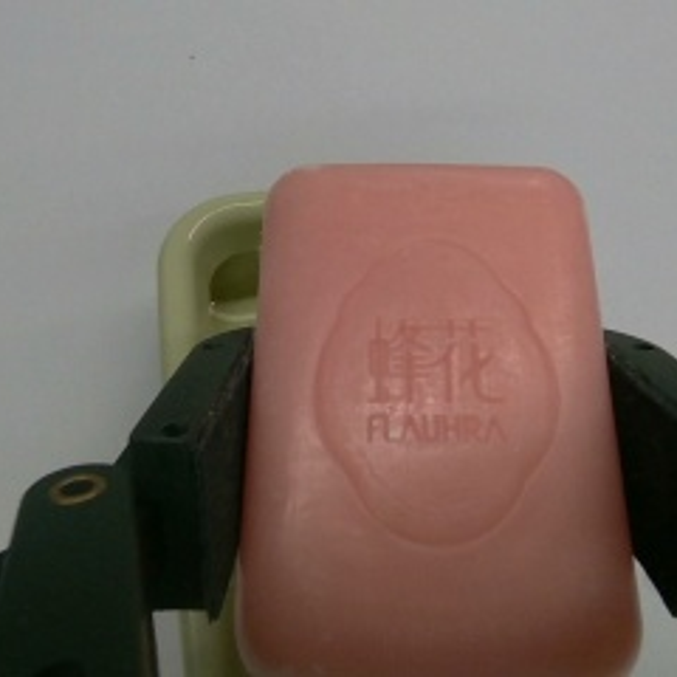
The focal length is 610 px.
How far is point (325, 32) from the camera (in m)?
0.22
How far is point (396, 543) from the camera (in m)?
0.07
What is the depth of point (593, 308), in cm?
8.8
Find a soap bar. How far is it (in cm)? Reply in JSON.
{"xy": [435, 562], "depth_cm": 7.4}
